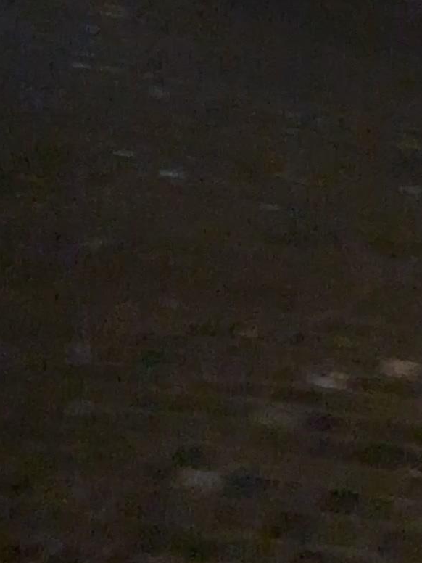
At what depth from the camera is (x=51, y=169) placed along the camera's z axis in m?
4.65

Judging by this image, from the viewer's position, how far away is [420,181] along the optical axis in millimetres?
4238

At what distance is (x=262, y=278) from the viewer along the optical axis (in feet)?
11.4

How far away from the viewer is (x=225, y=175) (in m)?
4.46

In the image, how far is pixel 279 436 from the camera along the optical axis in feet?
8.52

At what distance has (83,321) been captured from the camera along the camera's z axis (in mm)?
3264

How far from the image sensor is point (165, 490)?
7.98ft
